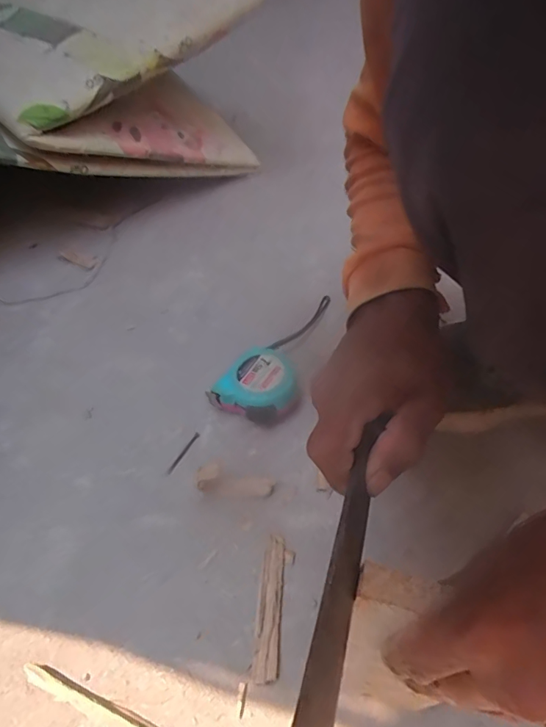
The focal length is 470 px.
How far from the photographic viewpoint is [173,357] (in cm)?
57.0

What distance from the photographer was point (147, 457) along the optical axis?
0.481 m

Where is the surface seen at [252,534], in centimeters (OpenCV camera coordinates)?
(-1.9, 15.4, 42.1)

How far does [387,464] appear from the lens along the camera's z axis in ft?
0.777

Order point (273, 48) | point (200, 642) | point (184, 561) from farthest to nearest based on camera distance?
point (273, 48), point (184, 561), point (200, 642)

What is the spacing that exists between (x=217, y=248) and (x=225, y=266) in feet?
0.139

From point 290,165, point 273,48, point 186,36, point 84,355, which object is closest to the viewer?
point 84,355

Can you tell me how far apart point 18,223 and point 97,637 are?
2.243 ft

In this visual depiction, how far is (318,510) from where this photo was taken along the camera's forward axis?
0.433 meters

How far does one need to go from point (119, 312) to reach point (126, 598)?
13.91 inches

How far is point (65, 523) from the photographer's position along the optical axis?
44.0 cm

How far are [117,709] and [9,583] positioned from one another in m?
0.153

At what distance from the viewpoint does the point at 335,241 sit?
65.9 cm

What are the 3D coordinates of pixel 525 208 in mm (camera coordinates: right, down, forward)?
(107, -66, 197)

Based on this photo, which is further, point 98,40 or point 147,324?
point 98,40

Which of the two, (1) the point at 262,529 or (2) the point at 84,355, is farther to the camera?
(2) the point at 84,355

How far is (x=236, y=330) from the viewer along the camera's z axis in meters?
0.587

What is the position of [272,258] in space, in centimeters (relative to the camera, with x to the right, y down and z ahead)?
(-0.1, -14.9, 66.5)

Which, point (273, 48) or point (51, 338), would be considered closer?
point (51, 338)

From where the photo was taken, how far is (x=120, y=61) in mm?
664

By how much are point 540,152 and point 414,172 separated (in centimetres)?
4.9

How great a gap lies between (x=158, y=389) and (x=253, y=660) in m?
0.293

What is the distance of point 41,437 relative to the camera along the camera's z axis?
0.503 meters
